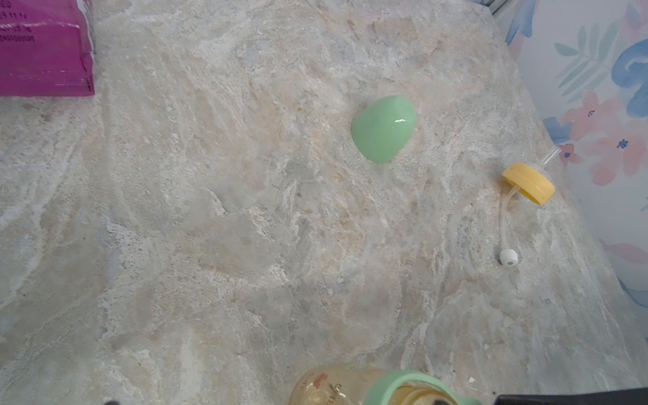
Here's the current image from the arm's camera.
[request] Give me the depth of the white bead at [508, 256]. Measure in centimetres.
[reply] roughly 40.5 cm
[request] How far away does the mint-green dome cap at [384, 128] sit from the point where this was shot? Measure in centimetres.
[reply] roughly 34.6 cm
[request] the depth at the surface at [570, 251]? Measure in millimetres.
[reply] roughly 503 mm
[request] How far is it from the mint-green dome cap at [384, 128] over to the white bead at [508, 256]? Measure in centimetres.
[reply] roughly 21.1 cm
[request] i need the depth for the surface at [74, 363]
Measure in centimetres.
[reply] roughly 16.7 cm
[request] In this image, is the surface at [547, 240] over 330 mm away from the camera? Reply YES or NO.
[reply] YES
